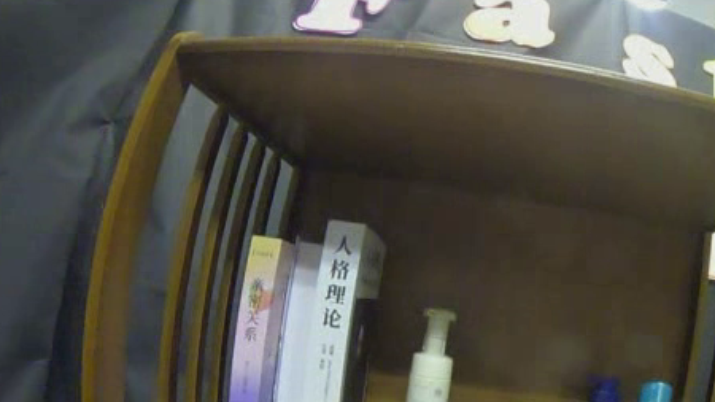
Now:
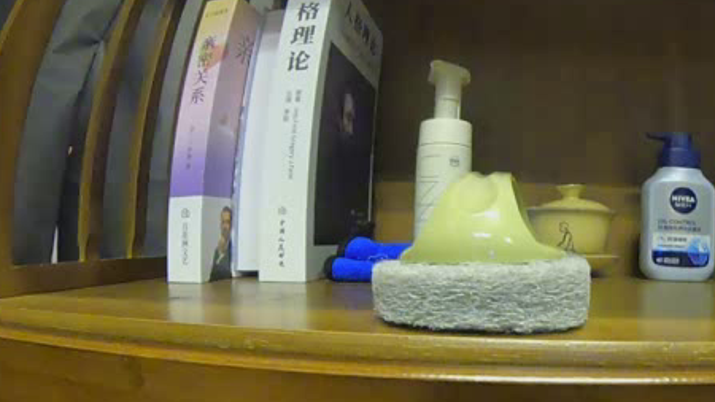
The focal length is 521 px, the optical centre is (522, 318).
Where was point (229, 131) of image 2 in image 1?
[273, 359]
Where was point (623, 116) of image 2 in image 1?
[570, 334]
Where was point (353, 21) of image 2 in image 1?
[370, 260]
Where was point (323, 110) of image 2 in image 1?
[348, 354]
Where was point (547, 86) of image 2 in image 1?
[514, 304]
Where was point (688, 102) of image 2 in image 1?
[627, 316]
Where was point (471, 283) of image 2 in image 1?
out of view
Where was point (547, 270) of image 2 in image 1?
out of view
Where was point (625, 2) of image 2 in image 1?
[590, 226]
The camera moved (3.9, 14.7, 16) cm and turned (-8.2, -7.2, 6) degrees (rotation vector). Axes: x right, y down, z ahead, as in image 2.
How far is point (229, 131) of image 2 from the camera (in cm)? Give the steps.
Match in image 1: (273, 359)
Lens distortion: too large to triangulate
Estimated depth ≈ 30.2 cm
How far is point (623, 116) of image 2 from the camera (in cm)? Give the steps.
Match in image 1: (570, 334)
Lens distortion: too large to triangulate
Estimated depth ≈ 47.0 cm
